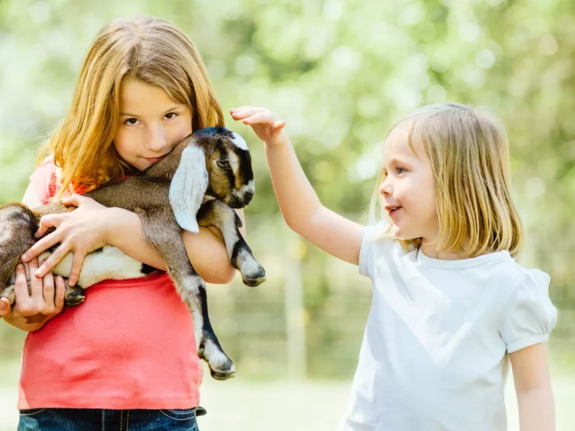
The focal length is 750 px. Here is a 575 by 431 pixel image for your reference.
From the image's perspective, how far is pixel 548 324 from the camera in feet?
7.64

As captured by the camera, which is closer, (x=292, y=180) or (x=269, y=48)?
(x=292, y=180)

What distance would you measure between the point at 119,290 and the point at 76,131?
0.63 meters

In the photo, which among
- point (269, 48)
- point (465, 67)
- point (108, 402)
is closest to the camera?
point (108, 402)

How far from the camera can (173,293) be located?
264 centimetres

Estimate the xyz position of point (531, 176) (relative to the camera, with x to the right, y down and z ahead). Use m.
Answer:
(3.52, -0.57, 11.01)

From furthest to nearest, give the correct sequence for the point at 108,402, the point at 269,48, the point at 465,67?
the point at 269,48
the point at 465,67
the point at 108,402

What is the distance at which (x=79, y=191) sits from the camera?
2.87m

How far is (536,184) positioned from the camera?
11.2 meters

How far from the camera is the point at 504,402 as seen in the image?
241 cm

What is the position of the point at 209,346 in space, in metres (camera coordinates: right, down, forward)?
(-0.25, 0.42, 2.41)

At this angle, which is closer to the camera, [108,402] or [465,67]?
[108,402]

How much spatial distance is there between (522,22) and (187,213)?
780 cm

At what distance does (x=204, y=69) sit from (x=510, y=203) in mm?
1202

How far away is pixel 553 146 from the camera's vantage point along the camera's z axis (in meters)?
11.0

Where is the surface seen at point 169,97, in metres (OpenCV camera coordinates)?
(-0.41, -0.41, 2.61)

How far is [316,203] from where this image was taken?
2.80m

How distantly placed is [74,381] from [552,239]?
9177mm

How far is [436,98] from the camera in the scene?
8.26m

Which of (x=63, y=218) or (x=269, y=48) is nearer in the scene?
(x=63, y=218)

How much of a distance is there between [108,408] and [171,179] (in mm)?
828

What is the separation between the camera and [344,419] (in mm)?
2517

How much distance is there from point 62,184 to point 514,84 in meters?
8.44
